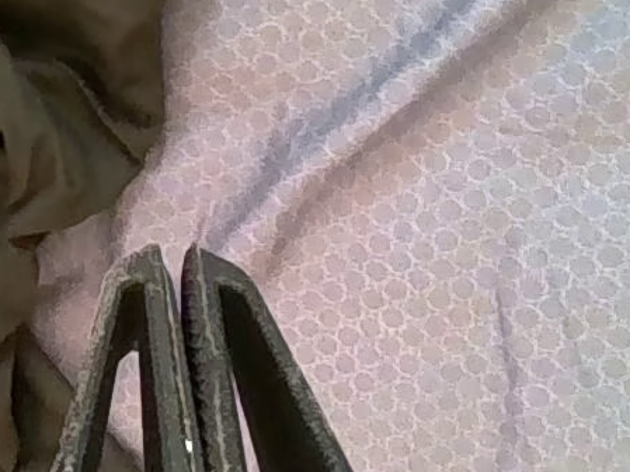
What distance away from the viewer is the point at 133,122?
0.293 m

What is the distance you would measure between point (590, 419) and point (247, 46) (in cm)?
15.4

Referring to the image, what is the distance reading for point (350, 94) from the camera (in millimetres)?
287

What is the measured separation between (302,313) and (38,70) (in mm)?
116

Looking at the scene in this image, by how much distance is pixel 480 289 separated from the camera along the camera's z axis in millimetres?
295

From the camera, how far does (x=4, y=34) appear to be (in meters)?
0.285

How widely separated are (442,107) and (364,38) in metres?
0.031

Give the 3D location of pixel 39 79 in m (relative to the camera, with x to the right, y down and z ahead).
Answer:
(-0.088, -0.051, 0.282)

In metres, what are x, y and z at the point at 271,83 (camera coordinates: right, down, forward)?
(-0.015, -0.048, 0.292)

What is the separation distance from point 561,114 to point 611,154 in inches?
0.68

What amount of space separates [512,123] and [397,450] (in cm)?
10.7

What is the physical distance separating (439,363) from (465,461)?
0.032 meters

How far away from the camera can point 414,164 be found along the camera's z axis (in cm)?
29.1

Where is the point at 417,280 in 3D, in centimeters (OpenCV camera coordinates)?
(3.0, 1.4, 29.7)

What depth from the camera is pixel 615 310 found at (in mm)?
285

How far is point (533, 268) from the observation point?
290mm

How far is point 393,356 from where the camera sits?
0.980 feet

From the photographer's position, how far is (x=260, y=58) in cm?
29.1
